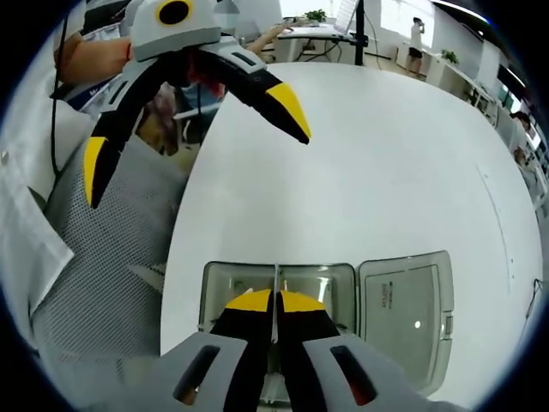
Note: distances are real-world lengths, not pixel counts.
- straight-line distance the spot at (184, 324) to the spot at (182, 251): 0.085 m.
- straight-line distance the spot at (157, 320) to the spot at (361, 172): 0.333 m.
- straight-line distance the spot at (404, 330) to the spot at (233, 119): 0.386 m.
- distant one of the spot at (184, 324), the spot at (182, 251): The spot at (182, 251).
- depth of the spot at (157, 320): 0.170 m.
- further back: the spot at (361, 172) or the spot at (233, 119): The spot at (233, 119).
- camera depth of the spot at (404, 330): 0.101 m.
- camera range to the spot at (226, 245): 0.187 m.
